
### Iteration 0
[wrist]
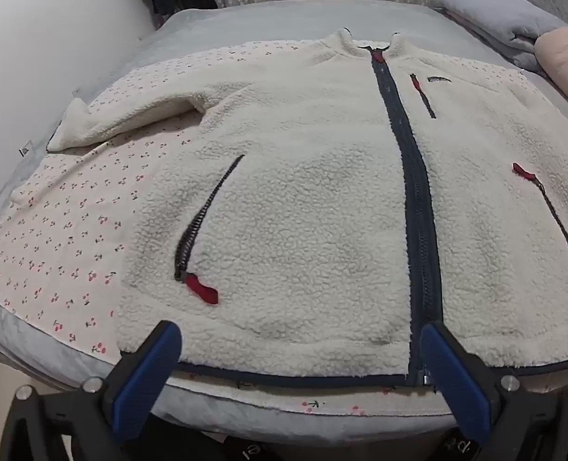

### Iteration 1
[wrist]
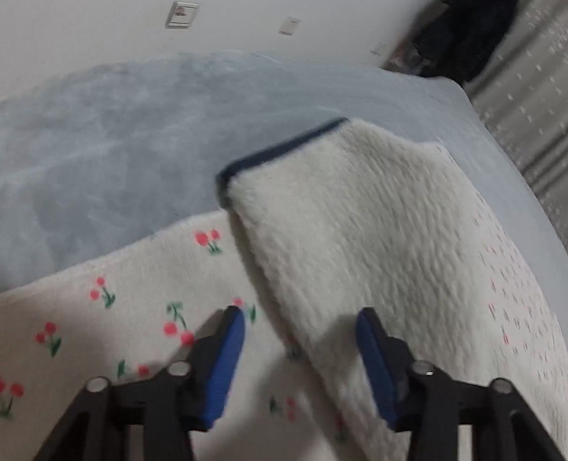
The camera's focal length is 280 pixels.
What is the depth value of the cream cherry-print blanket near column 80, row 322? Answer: 82mm
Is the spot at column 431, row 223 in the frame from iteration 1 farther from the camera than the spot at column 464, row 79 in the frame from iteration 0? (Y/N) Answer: N
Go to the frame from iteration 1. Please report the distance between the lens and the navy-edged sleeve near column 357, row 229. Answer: 131mm
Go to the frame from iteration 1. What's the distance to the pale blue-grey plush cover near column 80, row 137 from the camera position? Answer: 120mm
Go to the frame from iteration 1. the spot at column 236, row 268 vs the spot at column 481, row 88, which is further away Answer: the spot at column 481, row 88
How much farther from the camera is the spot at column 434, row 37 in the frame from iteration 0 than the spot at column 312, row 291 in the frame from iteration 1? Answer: 539mm
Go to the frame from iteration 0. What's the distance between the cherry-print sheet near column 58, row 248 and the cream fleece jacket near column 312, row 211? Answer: 337mm
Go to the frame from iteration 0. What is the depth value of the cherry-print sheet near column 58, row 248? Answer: 297mm
